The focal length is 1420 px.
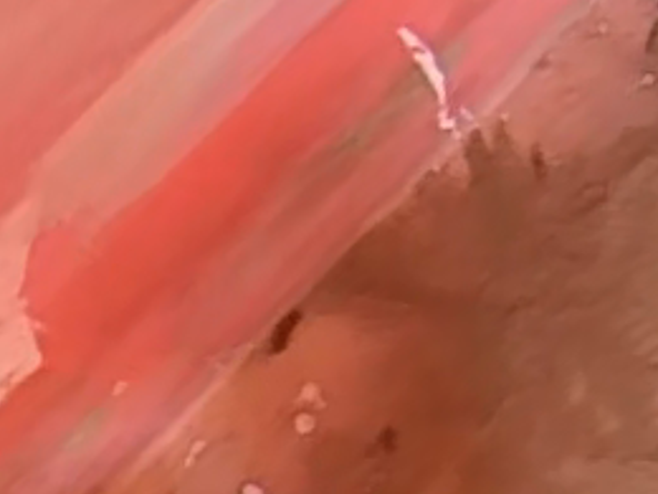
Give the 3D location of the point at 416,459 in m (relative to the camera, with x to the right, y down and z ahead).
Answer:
(0.074, 0.181, 1.200)

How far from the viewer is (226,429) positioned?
1.200 meters

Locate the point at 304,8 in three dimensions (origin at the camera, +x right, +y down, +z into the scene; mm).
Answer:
(-9, -94, 570)

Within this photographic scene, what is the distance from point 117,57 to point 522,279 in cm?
80.9

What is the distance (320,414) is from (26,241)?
722 millimetres

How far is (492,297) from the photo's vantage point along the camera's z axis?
120.4 centimetres

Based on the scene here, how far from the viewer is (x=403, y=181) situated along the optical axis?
1.182 m

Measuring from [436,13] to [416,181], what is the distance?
41.7cm

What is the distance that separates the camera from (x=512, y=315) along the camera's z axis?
1.202 m

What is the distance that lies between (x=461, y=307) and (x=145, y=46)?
2.574 feet

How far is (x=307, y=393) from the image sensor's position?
1.211 meters

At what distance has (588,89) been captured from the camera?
123.2 centimetres

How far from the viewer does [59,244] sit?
0.541 metres

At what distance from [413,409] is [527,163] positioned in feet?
0.766

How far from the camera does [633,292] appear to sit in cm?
121.0

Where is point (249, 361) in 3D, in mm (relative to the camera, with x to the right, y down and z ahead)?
(-67, 96, 1205)

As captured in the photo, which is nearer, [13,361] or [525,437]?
[13,361]

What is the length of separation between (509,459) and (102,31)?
84.5cm

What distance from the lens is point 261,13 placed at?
1.737 feet
